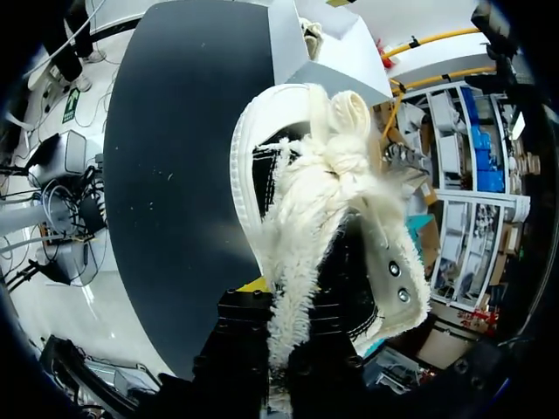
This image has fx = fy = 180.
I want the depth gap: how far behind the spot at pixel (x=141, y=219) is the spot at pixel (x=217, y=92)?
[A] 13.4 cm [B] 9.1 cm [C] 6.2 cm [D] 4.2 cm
[D]
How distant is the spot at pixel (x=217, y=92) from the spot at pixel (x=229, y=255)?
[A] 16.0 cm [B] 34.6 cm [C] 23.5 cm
[B]
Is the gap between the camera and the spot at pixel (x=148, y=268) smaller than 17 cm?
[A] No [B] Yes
[A]
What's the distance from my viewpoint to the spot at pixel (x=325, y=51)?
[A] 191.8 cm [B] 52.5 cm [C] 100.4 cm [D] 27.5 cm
[D]
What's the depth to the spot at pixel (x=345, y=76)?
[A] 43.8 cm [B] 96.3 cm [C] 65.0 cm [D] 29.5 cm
[D]
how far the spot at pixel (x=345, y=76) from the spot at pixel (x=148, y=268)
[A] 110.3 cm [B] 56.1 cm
[B]
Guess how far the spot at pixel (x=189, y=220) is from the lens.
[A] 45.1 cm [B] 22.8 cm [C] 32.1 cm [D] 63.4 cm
[C]
